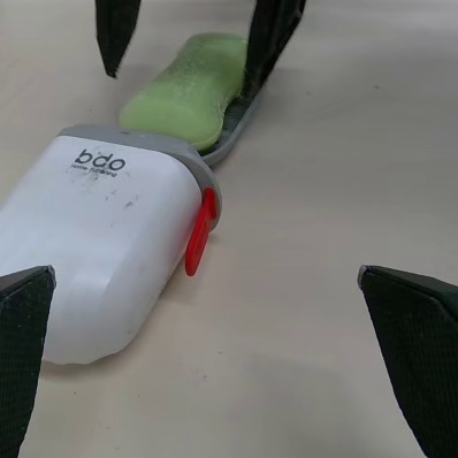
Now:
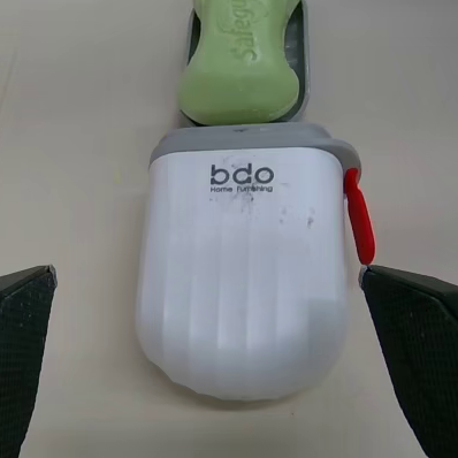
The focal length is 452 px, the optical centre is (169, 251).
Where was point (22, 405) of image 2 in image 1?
on the gripper
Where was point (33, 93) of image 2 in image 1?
[31, 99]
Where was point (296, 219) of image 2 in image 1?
[119, 200]
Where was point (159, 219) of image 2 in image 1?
[23, 178]
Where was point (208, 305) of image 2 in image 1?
[14, 246]
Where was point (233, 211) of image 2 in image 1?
[76, 183]
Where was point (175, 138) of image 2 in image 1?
[76, 127]
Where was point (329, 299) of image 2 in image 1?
[111, 270]
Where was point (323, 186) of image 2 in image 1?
[160, 186]
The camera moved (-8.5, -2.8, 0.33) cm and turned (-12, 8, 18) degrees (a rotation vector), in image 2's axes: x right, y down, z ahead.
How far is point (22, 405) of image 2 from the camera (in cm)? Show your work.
Same point in image 1: it moves with the camera, so can't triangulate
Depth ~ 8.0 cm
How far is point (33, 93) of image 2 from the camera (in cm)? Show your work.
Same point in image 1: (31, 99)
Lens distortion: small
With the camera's turn undone = (31, 99) rotated by (12, -8, -18) degrees = (-122, 43)
Disparity in x = -122 - 33 = -155 px
Pixels from centre = -122 - 169 = -291 px
Depth = (focal length * move right - pixels from centre * move ahead) / disparity = (452 * (-8.5) - (-291) * 0.33) / (-155) = (-3842 - (-96.03)) / (-155) = -3745.97 / (-155) = 24.2 cm
